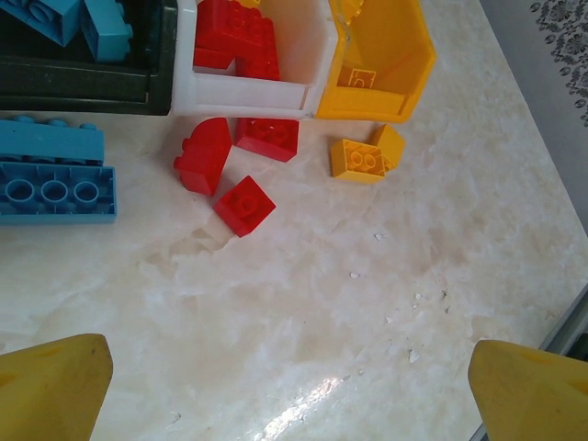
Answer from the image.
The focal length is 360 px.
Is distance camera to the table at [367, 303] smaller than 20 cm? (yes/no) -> No.
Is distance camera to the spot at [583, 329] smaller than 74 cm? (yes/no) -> Yes.
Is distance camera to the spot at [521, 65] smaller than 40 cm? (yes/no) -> No.
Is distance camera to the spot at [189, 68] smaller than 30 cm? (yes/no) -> Yes.
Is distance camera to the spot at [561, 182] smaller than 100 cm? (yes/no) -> Yes.
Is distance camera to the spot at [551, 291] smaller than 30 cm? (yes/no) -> No.
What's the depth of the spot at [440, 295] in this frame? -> Approximately 38 cm.
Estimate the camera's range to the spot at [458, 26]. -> Approximately 54 cm.
